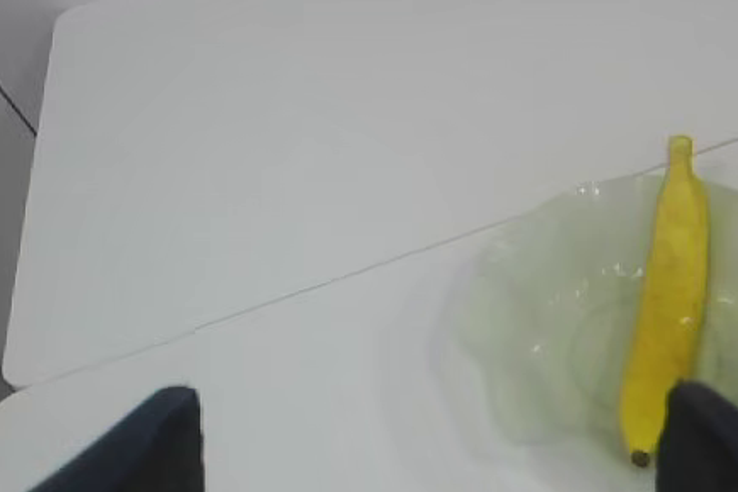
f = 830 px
(1) Work out how far the banana located at (667, 297) is from the plate located at (547, 340).
Solution: ~8.4cm
(2) How about the banana, does it exceed 2cm across? True or false?
Solution: true
(3) What is the distance between the camera and the plate?
Solution: ~55.3cm
